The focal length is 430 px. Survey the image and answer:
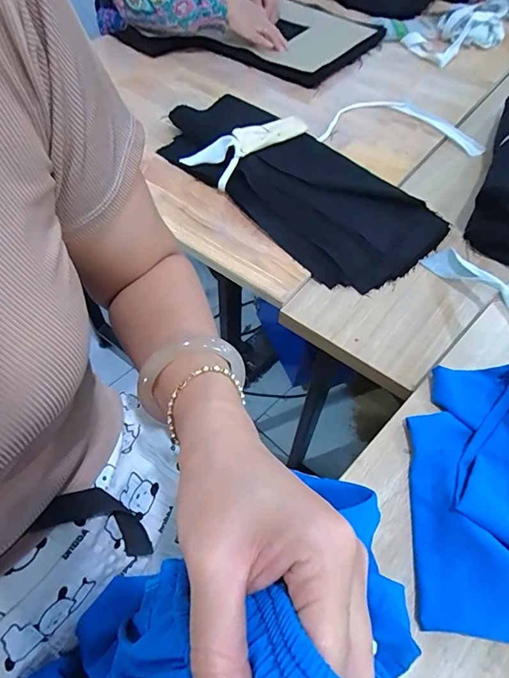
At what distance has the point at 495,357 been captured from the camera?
18.98 inches

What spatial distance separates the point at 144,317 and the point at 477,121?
3.135 feet

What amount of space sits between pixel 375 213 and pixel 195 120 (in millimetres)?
370

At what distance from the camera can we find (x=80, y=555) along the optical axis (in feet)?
1.024

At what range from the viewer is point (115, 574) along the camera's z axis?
0.340m

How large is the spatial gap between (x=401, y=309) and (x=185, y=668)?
50.9 cm

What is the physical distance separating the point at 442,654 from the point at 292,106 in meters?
0.918

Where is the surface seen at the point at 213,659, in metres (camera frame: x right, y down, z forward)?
(-0.014, 0.105, 0.139)

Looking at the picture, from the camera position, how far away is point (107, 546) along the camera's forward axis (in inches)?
12.98

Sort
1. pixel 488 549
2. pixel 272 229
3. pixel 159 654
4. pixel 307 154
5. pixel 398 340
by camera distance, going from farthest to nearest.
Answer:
pixel 307 154, pixel 272 229, pixel 398 340, pixel 488 549, pixel 159 654

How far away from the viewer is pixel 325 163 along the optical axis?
0.689 meters

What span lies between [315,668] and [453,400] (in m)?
0.362

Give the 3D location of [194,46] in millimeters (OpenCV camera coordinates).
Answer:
(-134, -648, 963)

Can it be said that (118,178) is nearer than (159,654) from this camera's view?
No

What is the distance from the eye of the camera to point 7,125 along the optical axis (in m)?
0.188

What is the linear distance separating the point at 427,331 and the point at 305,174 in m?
0.301

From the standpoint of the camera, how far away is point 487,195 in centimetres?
60.8

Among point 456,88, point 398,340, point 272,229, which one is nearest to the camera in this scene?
point 398,340

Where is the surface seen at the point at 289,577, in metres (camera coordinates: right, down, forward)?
(0.012, 0.083, 0.150)

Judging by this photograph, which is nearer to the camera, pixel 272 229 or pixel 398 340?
pixel 398 340

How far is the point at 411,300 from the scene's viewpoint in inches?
23.48

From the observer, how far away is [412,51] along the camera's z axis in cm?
101.0

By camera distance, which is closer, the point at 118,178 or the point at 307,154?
the point at 118,178
